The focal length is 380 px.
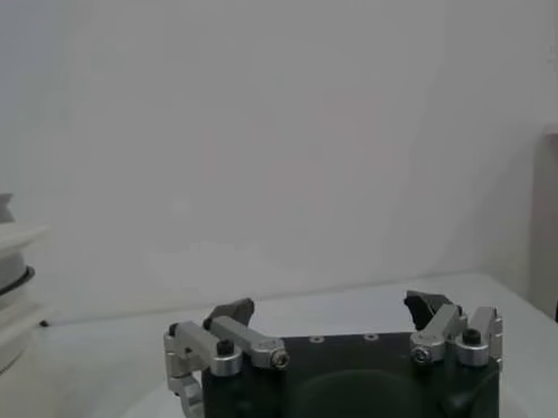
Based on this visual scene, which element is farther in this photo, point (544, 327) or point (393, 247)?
point (393, 247)

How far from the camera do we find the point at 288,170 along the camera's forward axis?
0.59 m

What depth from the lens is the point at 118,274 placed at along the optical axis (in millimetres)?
642

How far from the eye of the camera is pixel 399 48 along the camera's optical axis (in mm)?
542

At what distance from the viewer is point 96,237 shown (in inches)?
24.97

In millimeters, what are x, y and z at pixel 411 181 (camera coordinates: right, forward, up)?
(209, 574, 44)

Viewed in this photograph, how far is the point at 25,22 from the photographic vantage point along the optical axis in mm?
587

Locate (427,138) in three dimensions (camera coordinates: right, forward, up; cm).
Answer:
(22.9, 56.0, 10.9)

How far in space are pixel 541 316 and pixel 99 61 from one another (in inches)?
27.52

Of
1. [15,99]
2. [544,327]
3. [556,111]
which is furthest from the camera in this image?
[15,99]

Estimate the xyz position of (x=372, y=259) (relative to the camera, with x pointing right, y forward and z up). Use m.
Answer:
(0.153, 0.601, -0.083)

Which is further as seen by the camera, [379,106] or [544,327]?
[379,106]

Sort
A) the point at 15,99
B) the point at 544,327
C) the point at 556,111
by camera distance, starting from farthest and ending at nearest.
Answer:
the point at 15,99 → the point at 556,111 → the point at 544,327

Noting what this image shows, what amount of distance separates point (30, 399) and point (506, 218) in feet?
2.09

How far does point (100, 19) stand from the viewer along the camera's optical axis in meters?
0.58

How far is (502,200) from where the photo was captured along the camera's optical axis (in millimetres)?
565

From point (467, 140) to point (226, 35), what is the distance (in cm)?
39.6

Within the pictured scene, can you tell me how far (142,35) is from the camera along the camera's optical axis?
575 mm

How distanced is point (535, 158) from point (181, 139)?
1.811 feet

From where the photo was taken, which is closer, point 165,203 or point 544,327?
point 544,327

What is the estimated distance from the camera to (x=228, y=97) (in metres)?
0.58

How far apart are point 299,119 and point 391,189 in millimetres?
179

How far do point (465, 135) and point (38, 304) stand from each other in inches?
22.36
